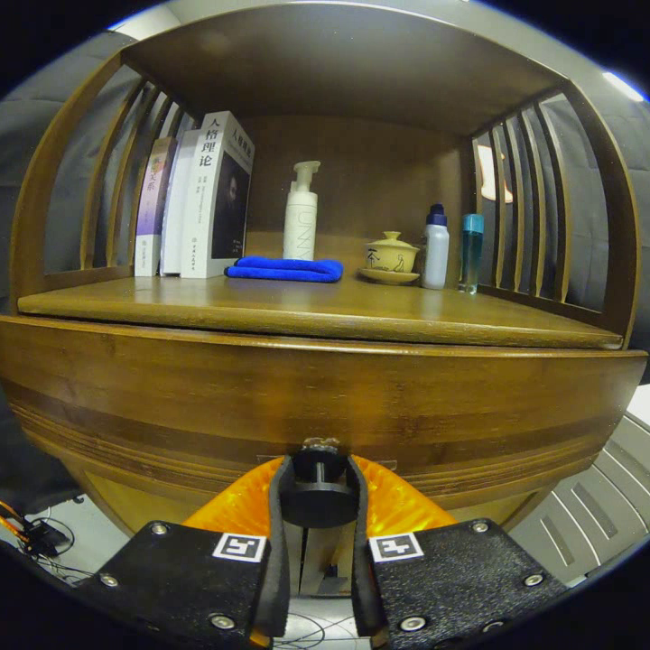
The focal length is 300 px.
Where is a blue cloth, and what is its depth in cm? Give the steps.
Position in the image: (252, 267)
Edges: (229, 267), (342, 271)
Apparent size = sqrt((342 - 229)^2 + (271 - 267)^2) = 113 px
Real size: about 13.7 cm
Depth = focal length * real size / apparent size = 300 * 13.7 / 113 = 36.4 cm
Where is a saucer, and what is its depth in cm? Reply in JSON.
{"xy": [385, 276], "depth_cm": 37.3}
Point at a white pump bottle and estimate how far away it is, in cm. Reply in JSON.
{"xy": [300, 199], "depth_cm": 35.4}
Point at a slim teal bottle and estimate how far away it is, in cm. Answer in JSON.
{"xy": [473, 219], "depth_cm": 36.7}
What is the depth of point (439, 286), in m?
0.376
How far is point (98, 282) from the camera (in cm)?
26.1
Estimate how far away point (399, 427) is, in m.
0.145
